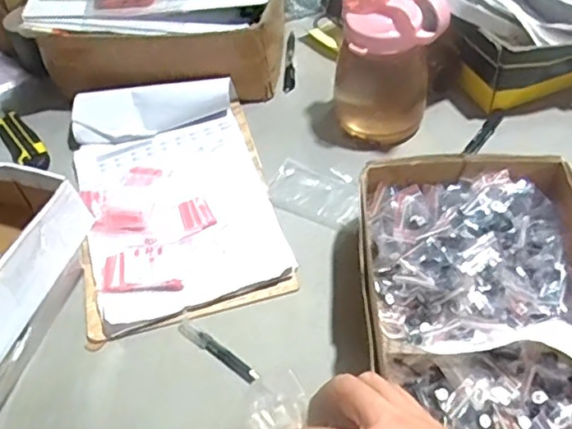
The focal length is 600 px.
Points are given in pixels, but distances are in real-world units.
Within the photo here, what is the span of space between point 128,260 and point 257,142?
0.240m

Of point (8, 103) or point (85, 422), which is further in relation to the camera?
point (8, 103)

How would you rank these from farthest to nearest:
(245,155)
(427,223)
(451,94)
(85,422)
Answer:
(451,94) → (245,155) → (427,223) → (85,422)

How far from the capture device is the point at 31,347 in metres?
0.606

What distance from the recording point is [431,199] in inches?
24.40

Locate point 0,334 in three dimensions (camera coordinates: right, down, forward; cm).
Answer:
(-25.3, 10.7, 53.4)

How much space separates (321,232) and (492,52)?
0.307 metres

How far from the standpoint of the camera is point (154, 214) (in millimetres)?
693

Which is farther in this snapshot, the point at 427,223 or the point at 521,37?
the point at 521,37

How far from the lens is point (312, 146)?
777mm

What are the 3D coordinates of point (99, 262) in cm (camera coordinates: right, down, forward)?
(-20.7, 5.3, 66.5)

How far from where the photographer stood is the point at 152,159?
2.490ft

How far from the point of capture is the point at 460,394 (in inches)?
20.28

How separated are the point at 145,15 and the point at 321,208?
34.6cm

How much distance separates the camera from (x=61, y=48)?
801 mm

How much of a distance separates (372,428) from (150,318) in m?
0.307

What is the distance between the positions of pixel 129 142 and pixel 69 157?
3.11 inches

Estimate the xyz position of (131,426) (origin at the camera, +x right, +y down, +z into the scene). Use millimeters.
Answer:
(-140, 193, 547)

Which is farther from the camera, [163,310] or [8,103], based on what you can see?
[8,103]

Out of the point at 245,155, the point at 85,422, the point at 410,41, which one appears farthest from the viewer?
the point at 245,155

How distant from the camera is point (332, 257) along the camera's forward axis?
2.165 feet

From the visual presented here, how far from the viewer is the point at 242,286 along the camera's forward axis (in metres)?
0.635

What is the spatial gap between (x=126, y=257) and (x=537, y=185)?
0.440m
